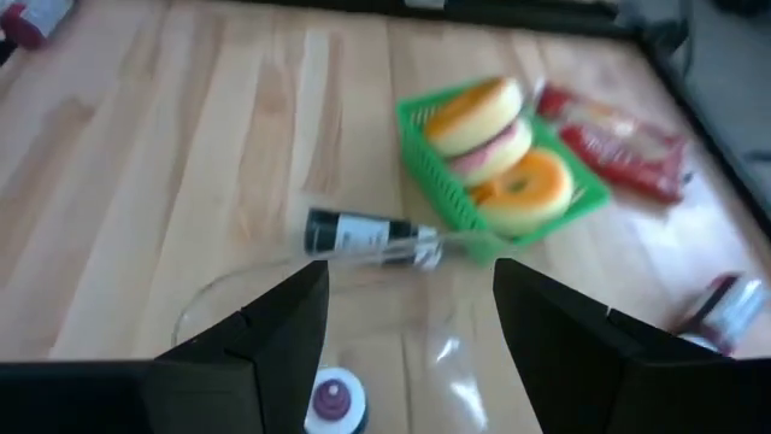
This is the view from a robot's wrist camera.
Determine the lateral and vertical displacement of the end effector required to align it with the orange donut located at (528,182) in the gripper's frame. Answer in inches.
right by 4.0 in, down by 1.2 in
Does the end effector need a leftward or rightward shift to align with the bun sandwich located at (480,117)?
right
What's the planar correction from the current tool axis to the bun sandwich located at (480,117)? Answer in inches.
right by 2.4 in, up by 0.8 in
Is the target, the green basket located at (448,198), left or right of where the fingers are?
right
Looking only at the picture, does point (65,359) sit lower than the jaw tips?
yes
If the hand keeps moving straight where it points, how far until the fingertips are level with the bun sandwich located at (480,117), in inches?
8.0 in
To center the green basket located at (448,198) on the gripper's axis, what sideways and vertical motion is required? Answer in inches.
right by 1.6 in, down by 1.6 in
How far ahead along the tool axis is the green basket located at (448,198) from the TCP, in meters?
0.198 m
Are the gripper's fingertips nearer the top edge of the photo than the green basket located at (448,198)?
no
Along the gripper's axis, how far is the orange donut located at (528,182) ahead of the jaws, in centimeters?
20.1 cm
